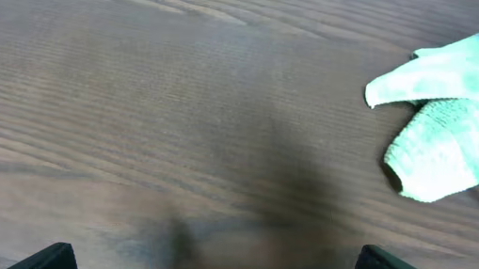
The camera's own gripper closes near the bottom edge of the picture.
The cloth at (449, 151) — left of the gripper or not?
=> no
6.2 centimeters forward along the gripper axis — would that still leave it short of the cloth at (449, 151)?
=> yes
